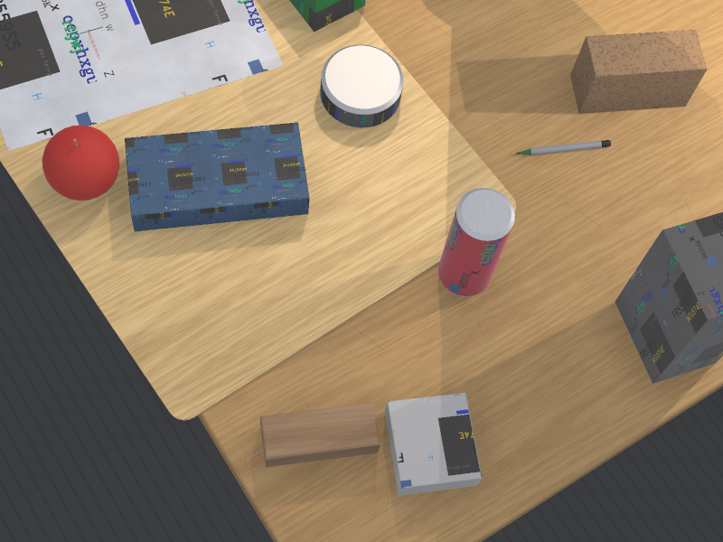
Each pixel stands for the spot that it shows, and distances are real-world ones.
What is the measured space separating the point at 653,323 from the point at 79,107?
24.21 inches

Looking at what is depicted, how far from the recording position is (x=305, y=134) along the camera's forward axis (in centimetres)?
127.7

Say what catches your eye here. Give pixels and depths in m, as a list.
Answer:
- box (432,443): 1.123 m
- block (319,434): 1.117 m

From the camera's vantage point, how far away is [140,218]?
1.192 metres

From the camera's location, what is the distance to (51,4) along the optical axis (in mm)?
1320

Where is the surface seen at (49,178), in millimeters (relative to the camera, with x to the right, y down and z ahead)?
(-300, -89, 1186)

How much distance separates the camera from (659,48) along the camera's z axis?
1269 mm

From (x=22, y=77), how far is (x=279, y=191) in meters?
0.307

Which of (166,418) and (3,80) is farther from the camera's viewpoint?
(166,418)

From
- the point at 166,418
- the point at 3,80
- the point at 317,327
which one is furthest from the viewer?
the point at 166,418

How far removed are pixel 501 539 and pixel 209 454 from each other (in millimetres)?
476

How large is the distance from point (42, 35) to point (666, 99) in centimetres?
66.3

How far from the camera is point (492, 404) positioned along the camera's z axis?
1173mm

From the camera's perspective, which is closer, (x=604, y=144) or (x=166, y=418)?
(x=604, y=144)

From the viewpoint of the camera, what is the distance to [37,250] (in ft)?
6.788

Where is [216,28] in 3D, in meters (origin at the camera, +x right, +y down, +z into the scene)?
(-0.155, -0.260, 1.323)

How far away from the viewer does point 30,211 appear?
2.098 metres

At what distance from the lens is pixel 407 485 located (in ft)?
3.625
